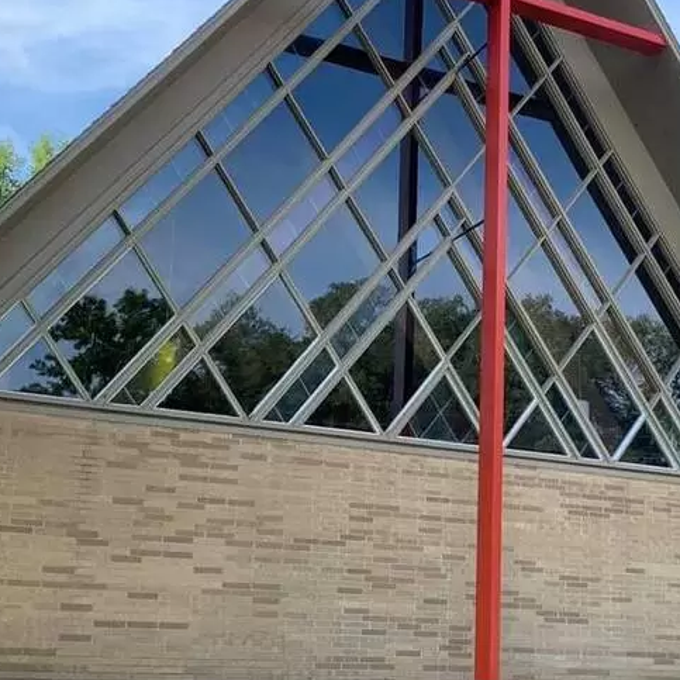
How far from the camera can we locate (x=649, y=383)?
13933 millimetres

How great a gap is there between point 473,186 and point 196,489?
4.81 metres

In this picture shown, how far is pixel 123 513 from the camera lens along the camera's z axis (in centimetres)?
1091

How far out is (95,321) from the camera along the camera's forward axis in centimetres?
1110

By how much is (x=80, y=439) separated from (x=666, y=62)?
311 inches

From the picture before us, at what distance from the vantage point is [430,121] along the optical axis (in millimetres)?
13240

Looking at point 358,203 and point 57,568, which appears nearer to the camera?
point 57,568

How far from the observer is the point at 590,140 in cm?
1440

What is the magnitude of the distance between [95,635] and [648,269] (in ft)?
26.0

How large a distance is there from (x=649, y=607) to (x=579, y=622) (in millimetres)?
1011

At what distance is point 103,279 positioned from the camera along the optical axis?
36.7 feet

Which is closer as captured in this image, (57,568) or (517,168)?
(57,568)

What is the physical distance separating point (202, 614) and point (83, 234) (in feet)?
12.2

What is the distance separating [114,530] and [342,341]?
297cm

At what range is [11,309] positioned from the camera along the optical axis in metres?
10.8

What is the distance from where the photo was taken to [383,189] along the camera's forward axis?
12779 millimetres

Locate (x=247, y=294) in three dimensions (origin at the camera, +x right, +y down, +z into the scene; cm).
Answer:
(-93, -46, 1171)

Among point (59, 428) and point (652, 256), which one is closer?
point (59, 428)

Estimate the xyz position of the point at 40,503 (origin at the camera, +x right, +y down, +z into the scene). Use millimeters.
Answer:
(-2671, 1448, 10664)

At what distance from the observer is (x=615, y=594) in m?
13.0

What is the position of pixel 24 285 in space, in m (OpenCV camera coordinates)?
(-2.89, -0.51, 10.83)
